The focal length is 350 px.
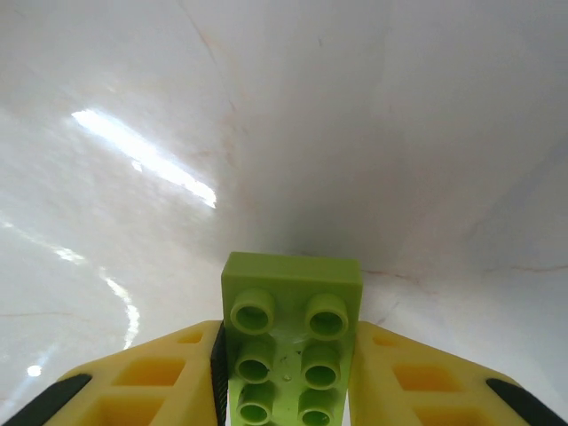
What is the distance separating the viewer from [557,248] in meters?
0.10

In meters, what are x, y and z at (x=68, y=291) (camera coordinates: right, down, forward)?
(-0.075, 0.028, 0.121)

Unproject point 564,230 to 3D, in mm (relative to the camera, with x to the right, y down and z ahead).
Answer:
(76, 5, 93)

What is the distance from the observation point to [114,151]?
96 mm

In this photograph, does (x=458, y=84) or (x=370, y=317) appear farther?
(x=370, y=317)

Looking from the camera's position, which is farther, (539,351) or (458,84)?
(539,351)

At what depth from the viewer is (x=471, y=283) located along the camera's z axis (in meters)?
0.10

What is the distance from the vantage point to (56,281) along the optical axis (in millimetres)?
120

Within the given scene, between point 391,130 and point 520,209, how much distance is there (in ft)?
0.14

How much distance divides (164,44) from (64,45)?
2.5 centimetres

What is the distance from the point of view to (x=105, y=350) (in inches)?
5.25

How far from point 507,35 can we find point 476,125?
0.02m

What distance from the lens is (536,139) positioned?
0.08 metres

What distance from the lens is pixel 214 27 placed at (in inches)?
3.13

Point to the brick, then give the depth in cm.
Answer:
[291, 342], 8.5 cm

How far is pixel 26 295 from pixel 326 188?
114mm

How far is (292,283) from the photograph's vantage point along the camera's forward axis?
0.08 m

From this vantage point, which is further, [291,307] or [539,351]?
[539,351]
